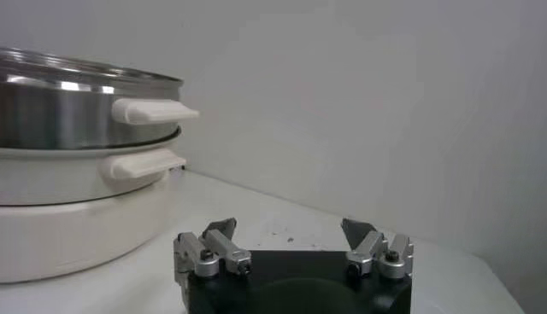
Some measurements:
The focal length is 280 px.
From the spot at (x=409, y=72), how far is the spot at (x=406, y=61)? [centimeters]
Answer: 1.9 centimeters
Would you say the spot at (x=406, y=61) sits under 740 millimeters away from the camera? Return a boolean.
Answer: True
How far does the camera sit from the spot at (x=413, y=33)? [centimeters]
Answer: 48.6 centimeters
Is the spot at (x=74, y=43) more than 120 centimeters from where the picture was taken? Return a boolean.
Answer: False
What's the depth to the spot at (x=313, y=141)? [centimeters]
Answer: 57.9 centimeters
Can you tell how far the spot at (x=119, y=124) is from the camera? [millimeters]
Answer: 284 millimeters
